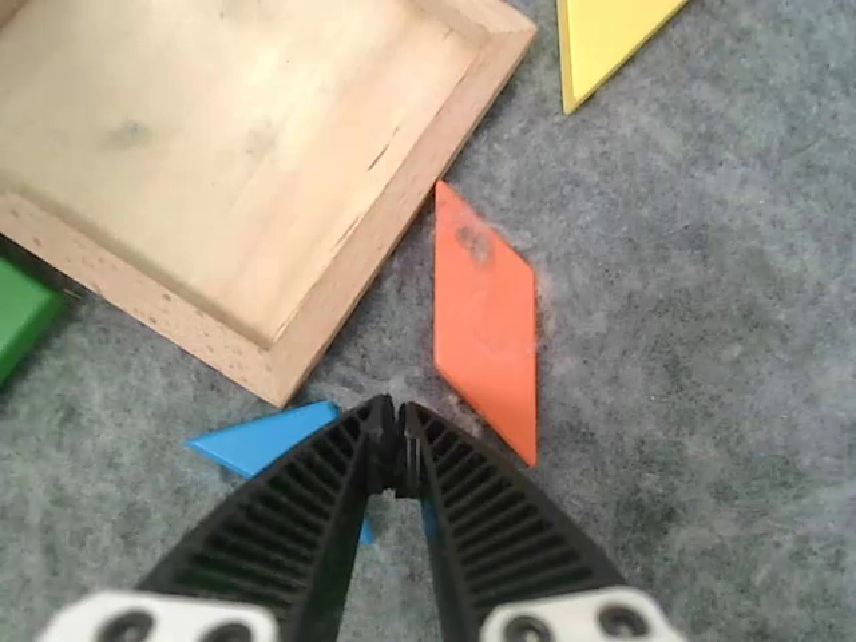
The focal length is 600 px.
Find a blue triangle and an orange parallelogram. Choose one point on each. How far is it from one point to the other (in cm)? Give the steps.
Blue triangle: at (273, 440), depth ≈ 13.9 cm
Orange parallelogram: at (484, 314), depth ≈ 14.9 cm
Offset across the image ≈ 5.7 cm
Depth offset = 14.9 − 13.9 = 1.0 cm
Straight-line distance = √(offset across the image² + depth offset²) = √(5.7² + 1.0²) = 5.8 cm
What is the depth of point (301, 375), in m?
0.142
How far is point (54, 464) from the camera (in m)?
0.139
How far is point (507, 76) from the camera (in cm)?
16.3
